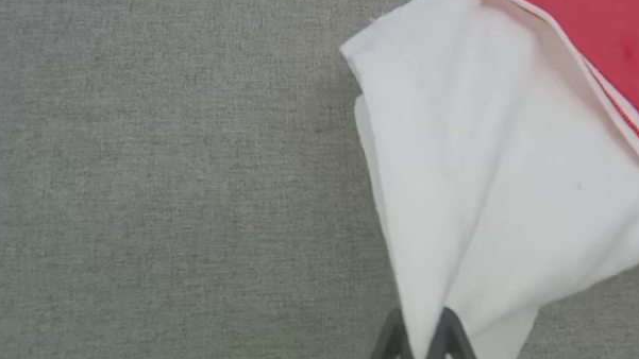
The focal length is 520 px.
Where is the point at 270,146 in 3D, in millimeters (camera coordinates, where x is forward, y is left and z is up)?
(198, 17, 12)

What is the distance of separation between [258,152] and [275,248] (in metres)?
0.036

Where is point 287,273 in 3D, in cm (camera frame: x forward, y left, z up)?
(17.9, 1.1, -3.2)

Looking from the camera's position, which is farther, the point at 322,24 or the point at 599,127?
the point at 322,24

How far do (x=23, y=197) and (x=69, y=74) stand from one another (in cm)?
4.9

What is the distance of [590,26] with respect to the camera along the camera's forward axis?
17.9cm

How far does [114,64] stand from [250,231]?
85mm

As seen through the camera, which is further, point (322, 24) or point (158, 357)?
point (322, 24)

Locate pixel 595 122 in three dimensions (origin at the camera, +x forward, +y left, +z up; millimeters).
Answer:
(151, -84, 18)

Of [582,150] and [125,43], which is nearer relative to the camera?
[582,150]

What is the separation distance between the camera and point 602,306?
0.166m

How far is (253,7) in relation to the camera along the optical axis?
227 mm

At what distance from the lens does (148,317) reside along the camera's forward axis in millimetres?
177

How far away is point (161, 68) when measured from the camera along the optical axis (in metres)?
0.215

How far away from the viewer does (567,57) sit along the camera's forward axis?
0.166 meters

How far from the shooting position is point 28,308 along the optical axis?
0.181 m

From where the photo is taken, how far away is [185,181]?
0.195 m

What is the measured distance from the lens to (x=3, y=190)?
198 mm

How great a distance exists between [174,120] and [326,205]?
0.208 ft

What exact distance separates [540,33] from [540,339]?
0.104 m

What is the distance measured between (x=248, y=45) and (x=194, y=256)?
3.38 inches
